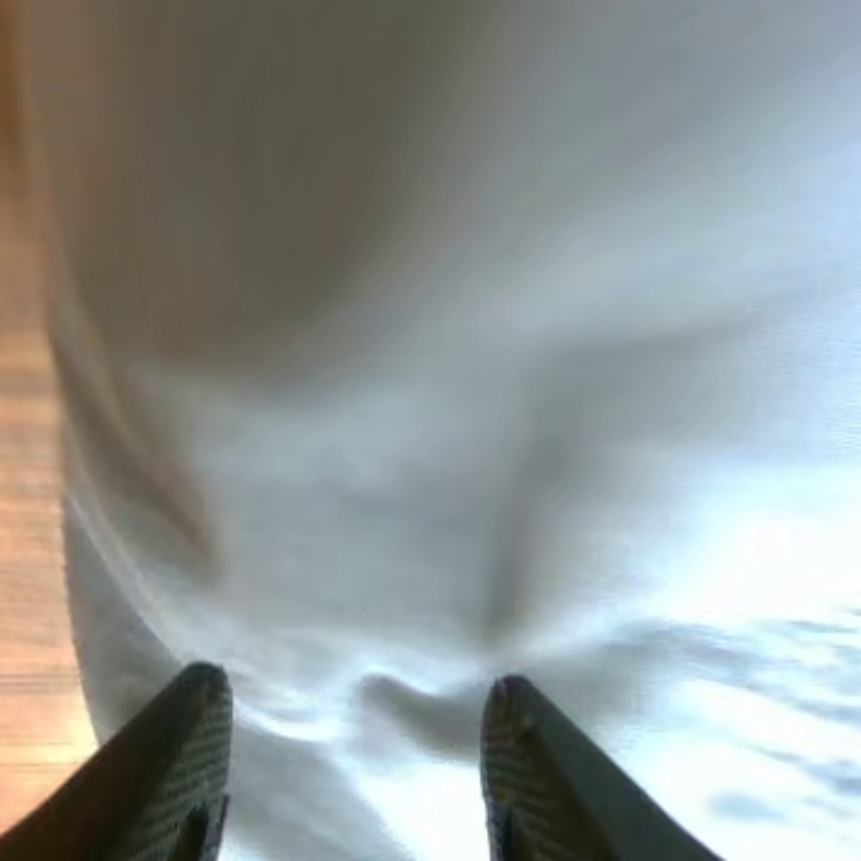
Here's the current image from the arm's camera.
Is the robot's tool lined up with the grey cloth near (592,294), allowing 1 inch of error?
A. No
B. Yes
A
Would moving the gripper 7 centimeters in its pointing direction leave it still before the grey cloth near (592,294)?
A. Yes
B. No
B
